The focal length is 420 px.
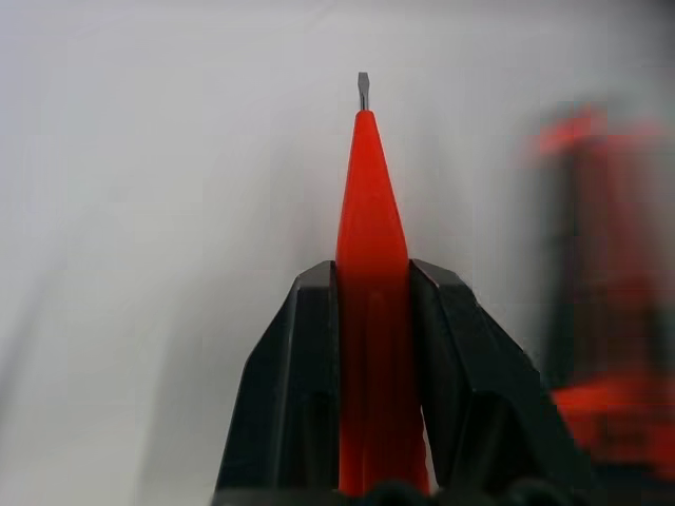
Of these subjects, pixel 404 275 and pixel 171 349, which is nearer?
pixel 404 275

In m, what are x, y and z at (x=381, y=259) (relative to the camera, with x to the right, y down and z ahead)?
(0.009, 0.001, 0.086)

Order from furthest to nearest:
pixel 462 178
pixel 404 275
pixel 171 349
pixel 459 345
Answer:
1. pixel 462 178
2. pixel 171 349
3. pixel 404 275
4. pixel 459 345

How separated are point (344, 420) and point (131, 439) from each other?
0.057m

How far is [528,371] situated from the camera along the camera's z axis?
0.061m

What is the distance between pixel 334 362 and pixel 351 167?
1.97 inches

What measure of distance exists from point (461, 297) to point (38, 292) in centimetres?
12.0

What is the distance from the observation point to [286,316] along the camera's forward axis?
0.075m

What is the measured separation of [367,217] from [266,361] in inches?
1.53

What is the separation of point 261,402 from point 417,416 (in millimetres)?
32

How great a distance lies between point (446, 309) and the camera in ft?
0.230

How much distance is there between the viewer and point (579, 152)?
0.148m

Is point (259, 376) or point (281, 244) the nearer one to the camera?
point (259, 376)

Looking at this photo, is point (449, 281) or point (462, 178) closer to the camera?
point (449, 281)

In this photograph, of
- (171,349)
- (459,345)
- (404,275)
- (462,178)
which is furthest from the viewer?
(462,178)

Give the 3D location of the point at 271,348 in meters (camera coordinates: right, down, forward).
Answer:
(-0.011, 0.015, 0.068)

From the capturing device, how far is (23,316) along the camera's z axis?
4.63 inches

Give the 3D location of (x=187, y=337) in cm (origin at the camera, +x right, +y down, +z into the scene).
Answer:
(-4.1, 2.3, 11.4)

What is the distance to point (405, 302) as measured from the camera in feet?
0.277

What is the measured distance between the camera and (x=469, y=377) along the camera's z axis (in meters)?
0.059

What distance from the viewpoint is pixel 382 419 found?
0.251 ft

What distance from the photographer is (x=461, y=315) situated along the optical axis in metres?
0.069
